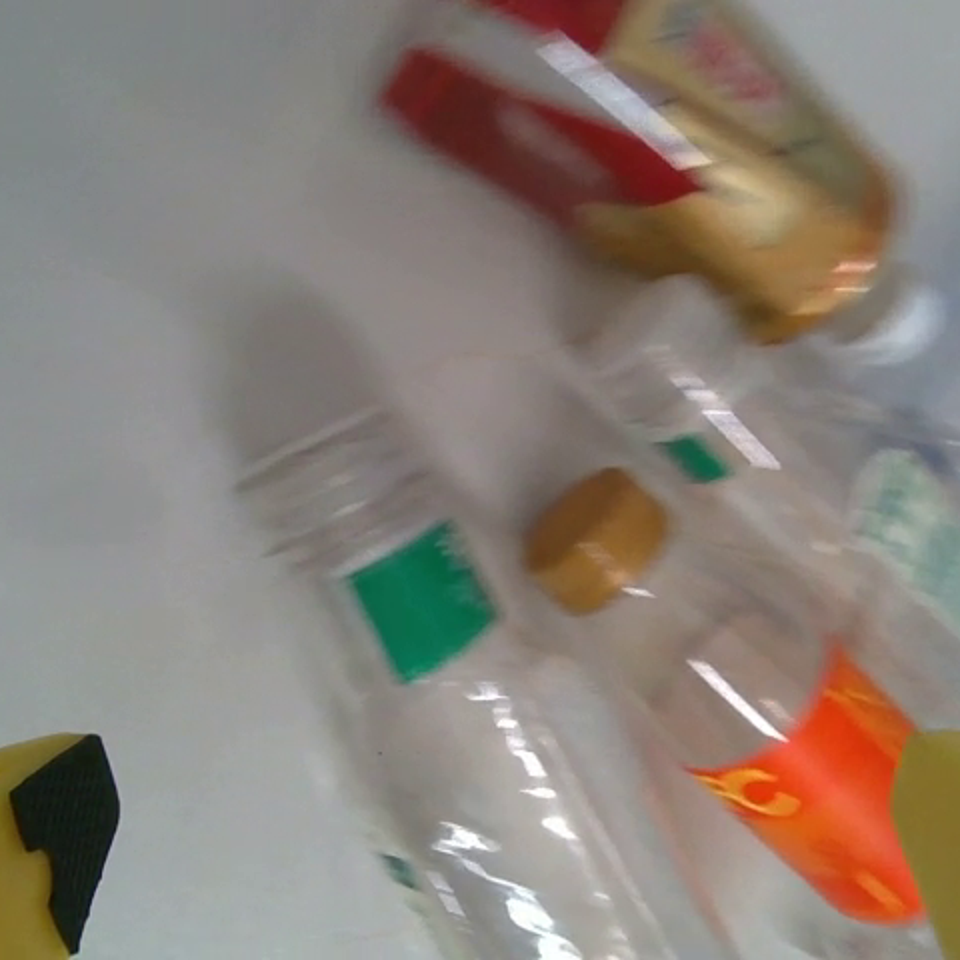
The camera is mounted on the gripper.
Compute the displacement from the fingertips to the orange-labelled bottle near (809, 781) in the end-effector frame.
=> Looks like 82 millimetres right, 87 millimetres down and 81 millimetres forward.
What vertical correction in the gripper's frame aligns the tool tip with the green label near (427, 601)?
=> The TCP, moving up or down in the gripper's frame to center on the green label near (427, 601), needs to go 24 millimetres down.
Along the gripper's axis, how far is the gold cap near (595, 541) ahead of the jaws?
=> 101 millimetres from the fingertips.
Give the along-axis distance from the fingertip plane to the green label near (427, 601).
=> 70 millimetres more.
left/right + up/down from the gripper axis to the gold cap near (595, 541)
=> The in-plane displacement from the gripper axis to the gold cap near (595, 541) amounts to 25 millimetres right and 27 millimetres down.
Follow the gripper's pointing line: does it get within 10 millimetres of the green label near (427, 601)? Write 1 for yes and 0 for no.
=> 0
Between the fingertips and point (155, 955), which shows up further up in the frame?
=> In the frame, the fingertips appear further up.
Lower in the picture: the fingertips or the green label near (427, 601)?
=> The fingertips are lower in the picture.
